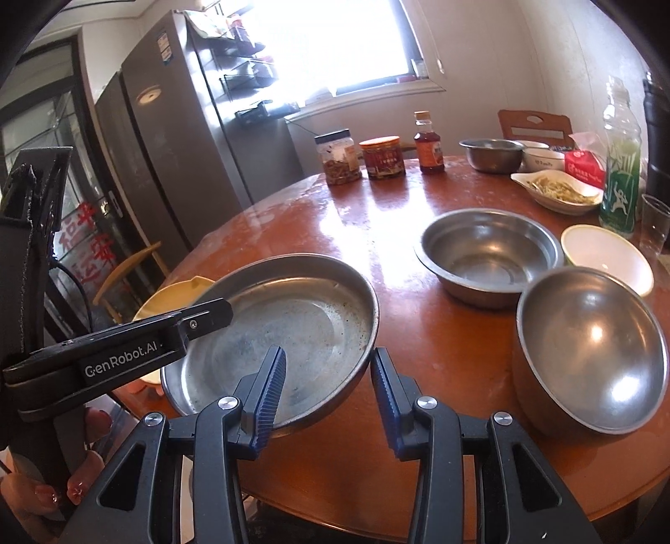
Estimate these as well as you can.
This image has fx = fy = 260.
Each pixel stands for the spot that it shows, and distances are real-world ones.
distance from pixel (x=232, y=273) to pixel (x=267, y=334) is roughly 62 millimetres
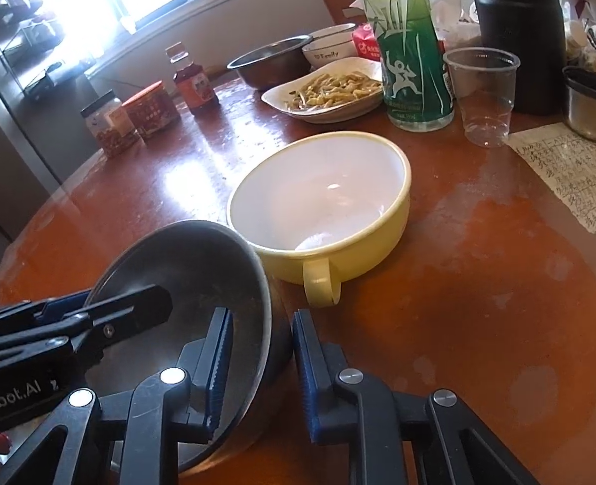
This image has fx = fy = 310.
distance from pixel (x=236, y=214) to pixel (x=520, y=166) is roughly 225 millimetres
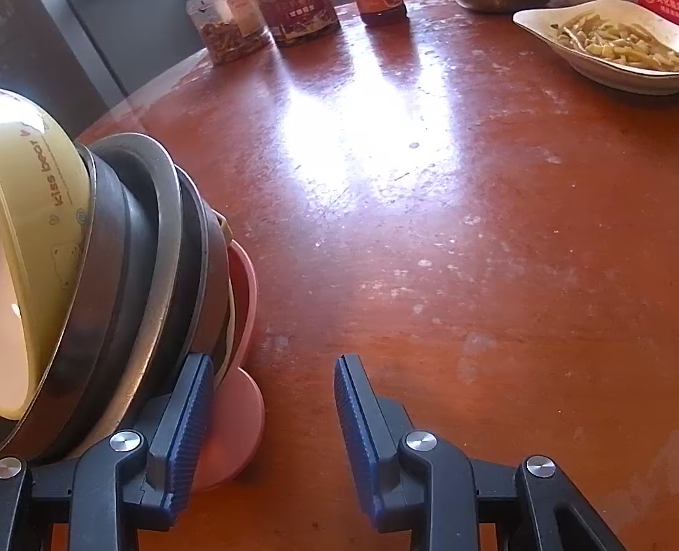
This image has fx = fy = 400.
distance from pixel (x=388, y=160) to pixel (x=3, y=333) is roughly 223 millimetres
